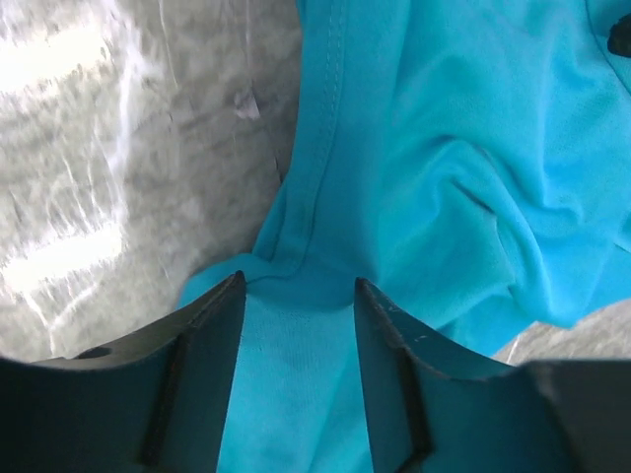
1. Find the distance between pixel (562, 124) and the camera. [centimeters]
18.6 centimeters.
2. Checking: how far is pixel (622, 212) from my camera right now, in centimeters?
22.5 centimeters from the camera.
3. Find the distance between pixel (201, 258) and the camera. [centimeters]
It's 16.9 centimeters away.
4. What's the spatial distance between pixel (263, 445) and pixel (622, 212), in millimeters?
That's roughly 241 millimeters.
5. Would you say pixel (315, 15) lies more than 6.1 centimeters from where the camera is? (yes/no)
yes
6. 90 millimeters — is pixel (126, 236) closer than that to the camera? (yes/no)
no
